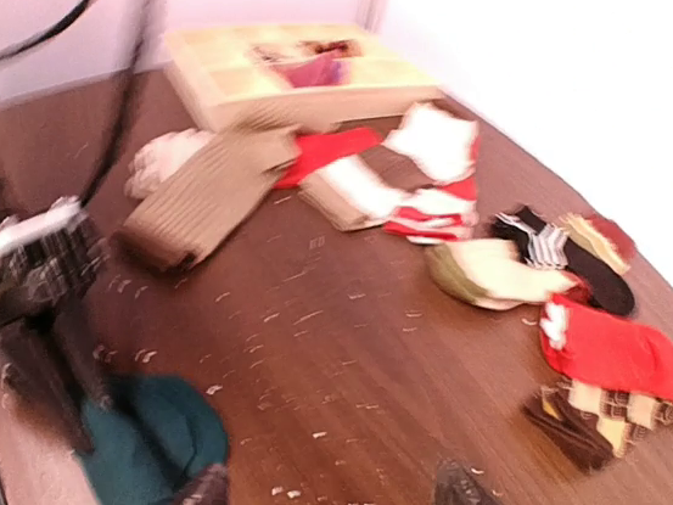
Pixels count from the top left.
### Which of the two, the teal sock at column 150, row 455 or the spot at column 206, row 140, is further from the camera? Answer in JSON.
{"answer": "spot at column 206, row 140"}

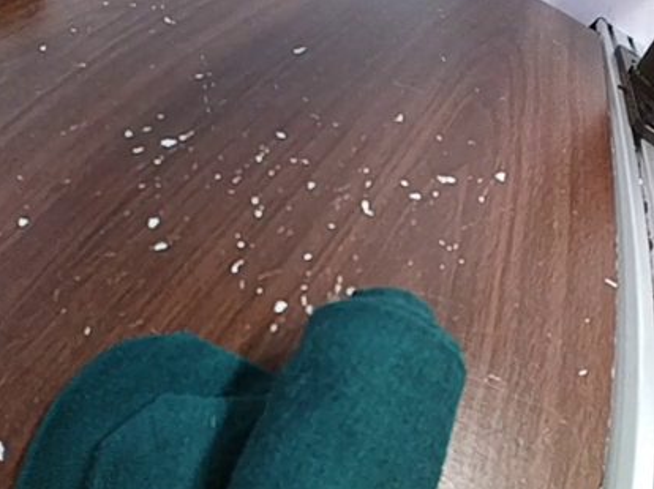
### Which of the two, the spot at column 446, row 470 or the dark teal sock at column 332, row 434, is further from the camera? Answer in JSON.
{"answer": "spot at column 446, row 470"}

